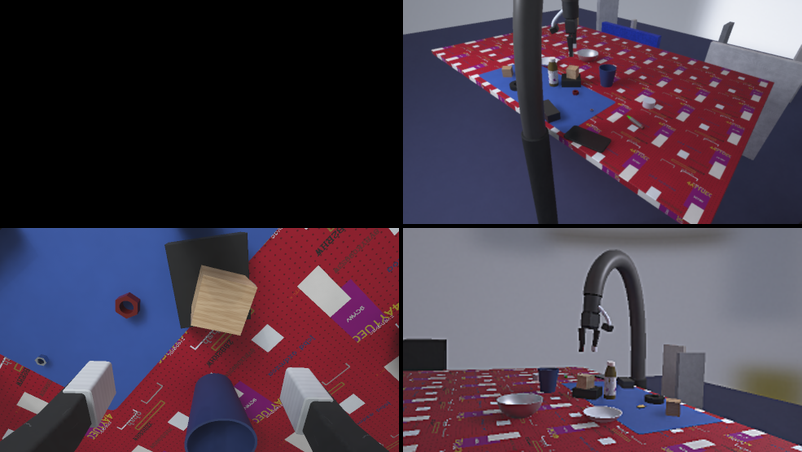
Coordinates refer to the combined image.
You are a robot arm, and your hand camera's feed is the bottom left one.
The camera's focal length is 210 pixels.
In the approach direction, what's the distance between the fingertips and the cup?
approximately 12.0 cm
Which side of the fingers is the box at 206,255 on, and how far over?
0.5 cm right
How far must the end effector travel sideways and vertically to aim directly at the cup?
2.8 cm right, then 18.6 cm down
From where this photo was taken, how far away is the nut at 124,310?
approximately 25.3 cm
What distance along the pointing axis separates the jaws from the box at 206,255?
approximately 12.9 cm
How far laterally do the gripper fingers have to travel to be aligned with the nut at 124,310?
9.4 cm left
